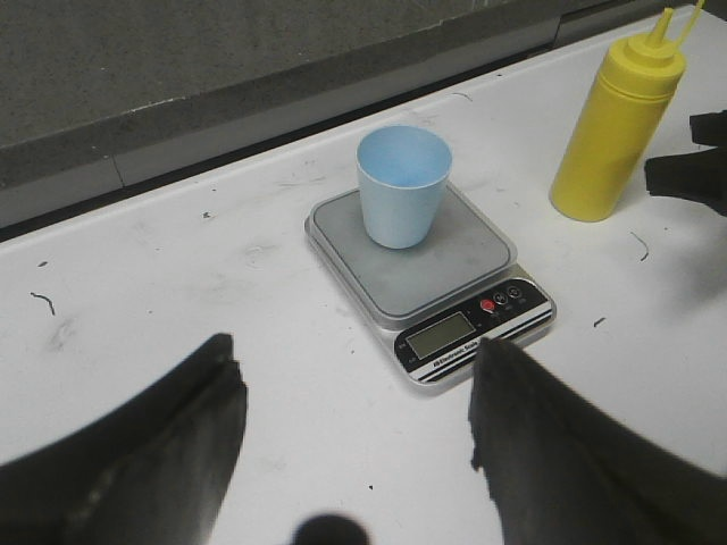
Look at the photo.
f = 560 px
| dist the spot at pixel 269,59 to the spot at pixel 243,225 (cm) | 17 |
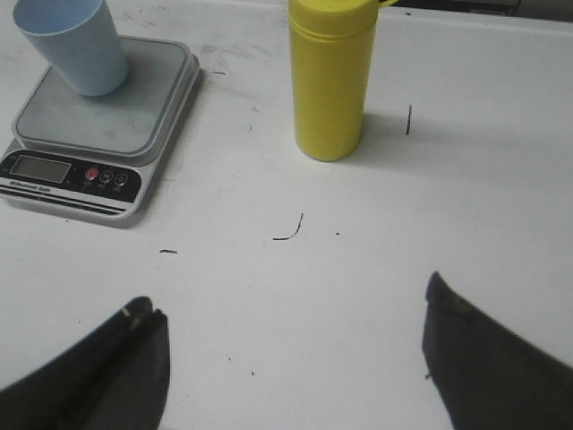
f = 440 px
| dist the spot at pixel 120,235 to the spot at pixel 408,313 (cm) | 26 |
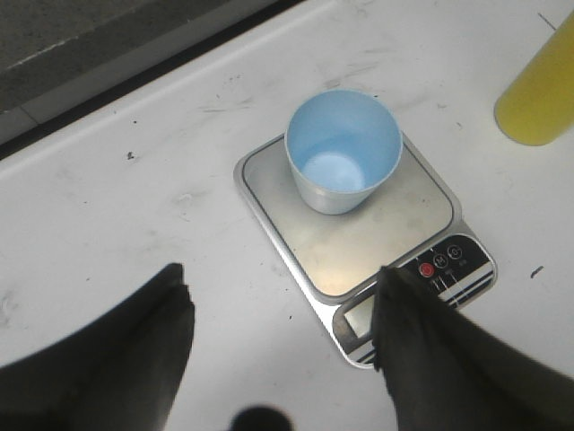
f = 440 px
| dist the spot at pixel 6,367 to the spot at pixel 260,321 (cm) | 30 |
